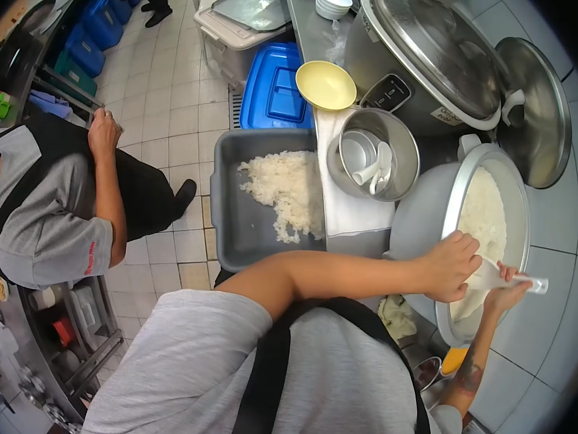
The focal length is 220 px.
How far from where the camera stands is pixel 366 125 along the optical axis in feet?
1.63

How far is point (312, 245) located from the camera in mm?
779

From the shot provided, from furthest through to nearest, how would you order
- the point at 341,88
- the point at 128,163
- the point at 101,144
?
the point at 128,163 > the point at 341,88 > the point at 101,144

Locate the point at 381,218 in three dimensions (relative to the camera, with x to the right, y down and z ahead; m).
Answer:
(0.238, 0.003, 0.539)

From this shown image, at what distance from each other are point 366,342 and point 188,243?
1.29 meters

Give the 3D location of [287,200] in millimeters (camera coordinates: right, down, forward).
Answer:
(-3, -58, 763)

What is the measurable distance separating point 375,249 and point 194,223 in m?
1.07

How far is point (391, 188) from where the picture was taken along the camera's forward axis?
0.53 meters

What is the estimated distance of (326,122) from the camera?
507 mm

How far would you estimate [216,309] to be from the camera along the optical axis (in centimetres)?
16.7

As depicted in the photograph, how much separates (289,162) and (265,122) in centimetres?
21.5

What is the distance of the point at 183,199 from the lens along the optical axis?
126.7 centimetres

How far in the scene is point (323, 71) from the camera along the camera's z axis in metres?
0.48

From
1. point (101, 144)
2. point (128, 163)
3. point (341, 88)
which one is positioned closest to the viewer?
point (101, 144)

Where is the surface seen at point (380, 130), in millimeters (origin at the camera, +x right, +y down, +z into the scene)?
(235, -218, 502)

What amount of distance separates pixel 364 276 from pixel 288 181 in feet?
1.67

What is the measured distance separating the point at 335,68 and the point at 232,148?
0.37 m

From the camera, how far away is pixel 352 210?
1.736 feet

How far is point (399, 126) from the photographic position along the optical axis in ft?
1.47

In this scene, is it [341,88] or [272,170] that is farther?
[272,170]

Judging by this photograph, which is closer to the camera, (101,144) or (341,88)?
(101,144)

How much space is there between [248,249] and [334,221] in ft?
1.08
